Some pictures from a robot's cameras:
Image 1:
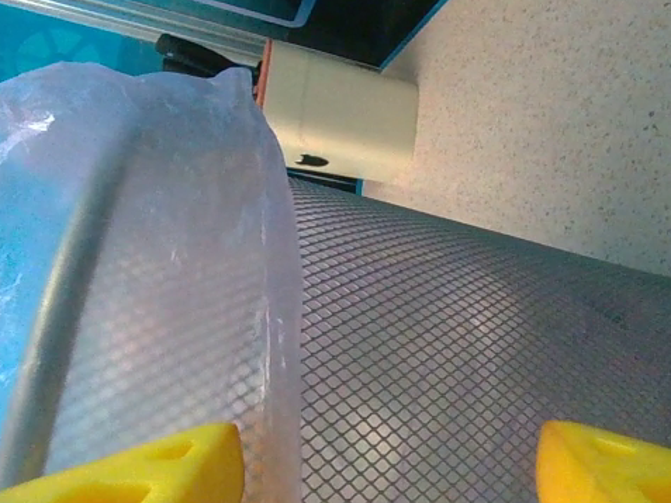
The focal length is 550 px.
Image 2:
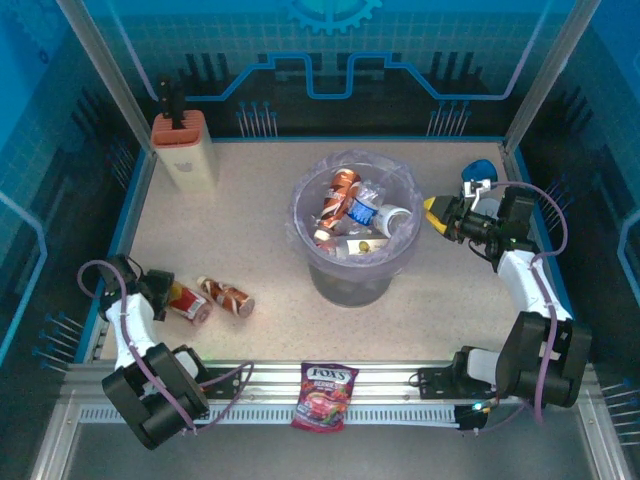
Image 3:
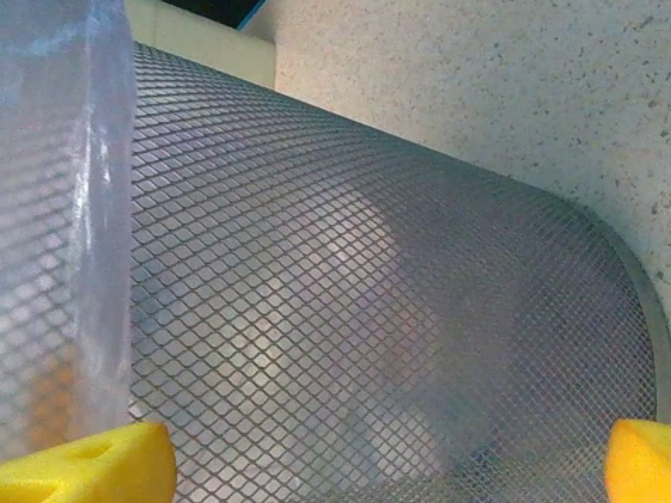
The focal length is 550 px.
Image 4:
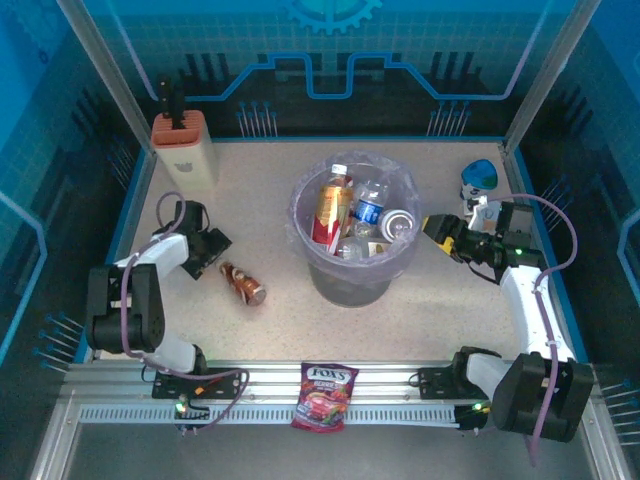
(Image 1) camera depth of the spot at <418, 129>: 0.70 meters.
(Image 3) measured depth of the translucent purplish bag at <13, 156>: 0.11 meters.
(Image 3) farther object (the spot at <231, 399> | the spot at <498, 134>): The spot at <498, 134>.
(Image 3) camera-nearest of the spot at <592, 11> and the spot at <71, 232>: The spot at <71, 232>.
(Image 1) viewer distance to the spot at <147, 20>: 0.86 meters.
